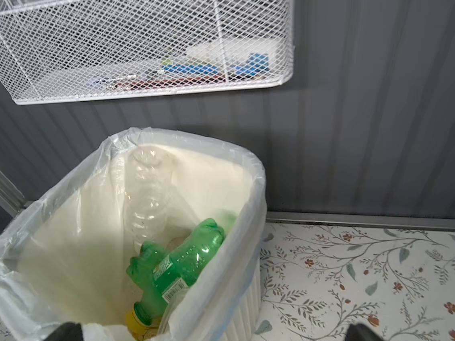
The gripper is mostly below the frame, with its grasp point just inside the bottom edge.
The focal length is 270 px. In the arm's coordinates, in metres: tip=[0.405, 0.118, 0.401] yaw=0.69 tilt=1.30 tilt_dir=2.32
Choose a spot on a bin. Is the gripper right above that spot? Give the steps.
Bin: pixel (55, 276)
Spot straight below the gripper: below the picture
Gap right in the picture ≈ -0.219 m
Gap up in the picture ≈ 0.133 m
Picture right, in the arm's axes = (cos(yaw), sin(yaw)) = (cos(0.69), sin(0.69)) = (0.771, 0.637)
Picture up, in the arm's axes = (-sin(yaw), cos(yaw)) = (-0.637, 0.771)
Move = gap right × picture right + gap up × picture up = -0.219 × (0.771, 0.637) + 0.133 × (-0.637, 0.771) = (-0.254, -0.037) m
Target = tip + move = (0.405, 0.118) + (-0.254, -0.037) = (0.151, 0.081) m
Distance to move = √((-0.254)² + (-0.037)²) = 0.257 m
Lined up (within 0.02 m)? 0.257 ≥ 0.02, so no
